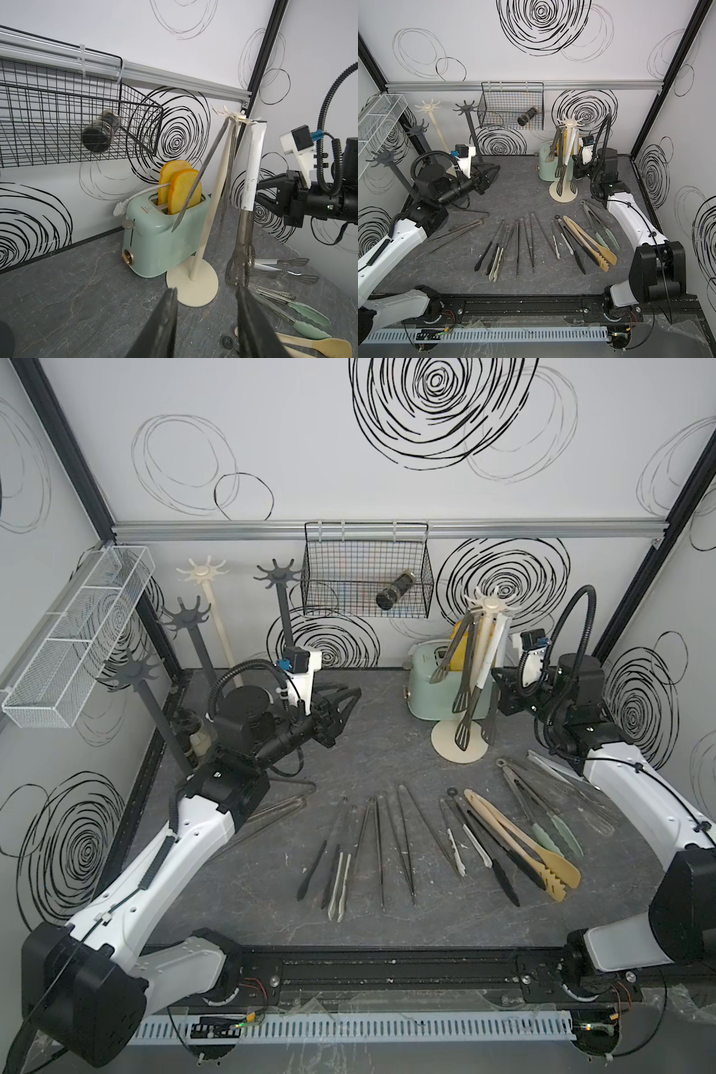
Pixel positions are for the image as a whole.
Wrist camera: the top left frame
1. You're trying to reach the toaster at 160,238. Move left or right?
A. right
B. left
B
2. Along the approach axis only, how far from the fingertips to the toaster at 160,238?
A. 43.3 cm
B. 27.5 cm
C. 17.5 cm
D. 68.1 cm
B
